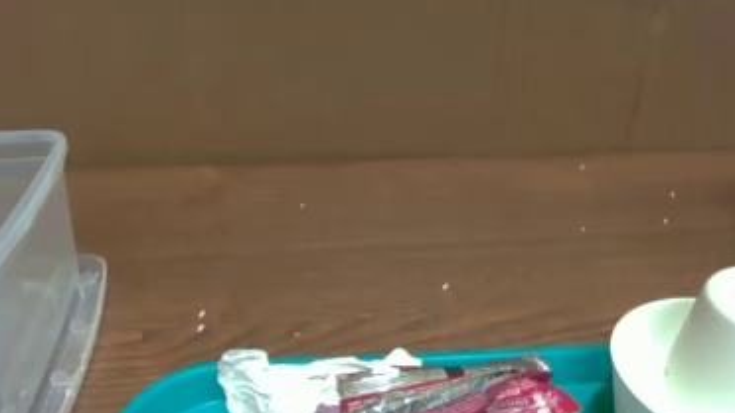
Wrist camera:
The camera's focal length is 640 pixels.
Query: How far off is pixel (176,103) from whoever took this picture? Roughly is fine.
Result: Close to 23in.
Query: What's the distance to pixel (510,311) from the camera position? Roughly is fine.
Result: Roughly 16in from the viewpoint.
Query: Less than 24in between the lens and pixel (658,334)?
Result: Yes
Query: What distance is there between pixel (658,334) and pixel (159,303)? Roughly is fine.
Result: Roughly 12in.
